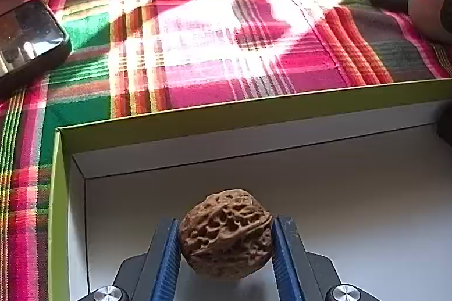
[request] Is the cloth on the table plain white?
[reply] No, the cloth has a colourful plaid pattern.
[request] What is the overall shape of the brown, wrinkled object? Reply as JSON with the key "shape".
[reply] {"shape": "round"}
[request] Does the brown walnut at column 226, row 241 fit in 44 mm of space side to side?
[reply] Yes
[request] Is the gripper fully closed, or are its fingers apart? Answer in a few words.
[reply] Partly open, fingers apart around an object
